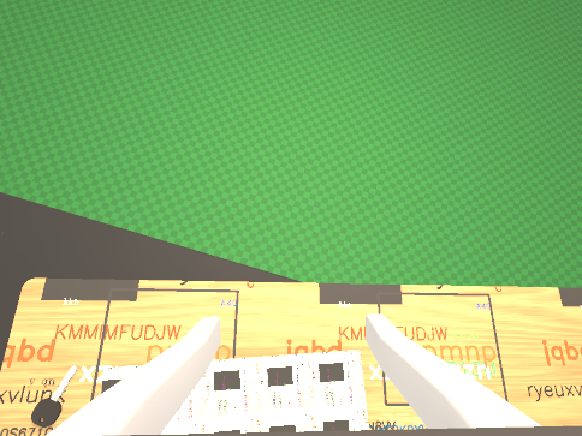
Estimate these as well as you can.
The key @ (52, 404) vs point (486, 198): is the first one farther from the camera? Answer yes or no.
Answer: No.
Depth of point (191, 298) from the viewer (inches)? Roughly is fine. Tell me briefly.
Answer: Point (191, 298) appears at a camera distance of 12 inches.
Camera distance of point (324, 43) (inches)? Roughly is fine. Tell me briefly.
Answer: In camera coordinates, point (324, 43) has a depth of 53 inches.
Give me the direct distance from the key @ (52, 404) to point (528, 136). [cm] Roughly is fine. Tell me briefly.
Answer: The actual distance between the key @ (52, 404) and point (528, 136) is close to 164 centimeters.
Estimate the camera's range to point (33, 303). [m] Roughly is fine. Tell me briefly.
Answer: The camera sees point (33, 303) at a depth of 0.30 meters.
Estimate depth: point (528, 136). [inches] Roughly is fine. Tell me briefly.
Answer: From where the picture was taken, point (528, 136) is about 49 inches away.
